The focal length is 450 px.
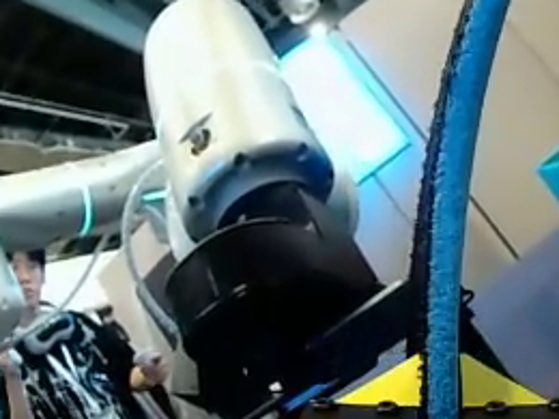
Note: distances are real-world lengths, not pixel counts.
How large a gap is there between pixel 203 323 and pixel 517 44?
201.8 centimetres

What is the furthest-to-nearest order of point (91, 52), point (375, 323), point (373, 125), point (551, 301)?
1. point (91, 52)
2. point (373, 125)
3. point (551, 301)
4. point (375, 323)

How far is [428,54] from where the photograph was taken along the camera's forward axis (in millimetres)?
1849

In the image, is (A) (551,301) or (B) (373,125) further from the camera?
(B) (373,125)

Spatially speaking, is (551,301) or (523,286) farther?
(523,286)

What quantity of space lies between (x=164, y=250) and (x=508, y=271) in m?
2.264

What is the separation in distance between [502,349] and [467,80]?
1.661ft

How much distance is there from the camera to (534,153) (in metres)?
1.714

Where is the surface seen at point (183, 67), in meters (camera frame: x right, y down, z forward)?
(-0.066, -0.087, 0.278)

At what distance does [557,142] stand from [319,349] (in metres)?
1.910

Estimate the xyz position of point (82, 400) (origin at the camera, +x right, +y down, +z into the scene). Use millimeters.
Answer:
(-643, 552, 1203)

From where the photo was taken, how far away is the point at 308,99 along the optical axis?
188.3 centimetres

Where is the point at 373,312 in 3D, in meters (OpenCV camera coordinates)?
(0.039, 0.045, 0.191)

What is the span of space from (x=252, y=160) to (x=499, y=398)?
0.575 feet

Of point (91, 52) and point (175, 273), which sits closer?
point (175, 273)

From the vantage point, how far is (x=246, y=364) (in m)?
0.192

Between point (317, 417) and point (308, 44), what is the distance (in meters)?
1.944

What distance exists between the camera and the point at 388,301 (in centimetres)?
18.9

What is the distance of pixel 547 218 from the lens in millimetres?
1718

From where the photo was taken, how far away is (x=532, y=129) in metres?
1.708

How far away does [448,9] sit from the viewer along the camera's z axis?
180.4cm

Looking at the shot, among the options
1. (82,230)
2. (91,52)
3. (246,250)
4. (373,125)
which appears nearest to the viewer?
(246,250)

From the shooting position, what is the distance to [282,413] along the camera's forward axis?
0.214m
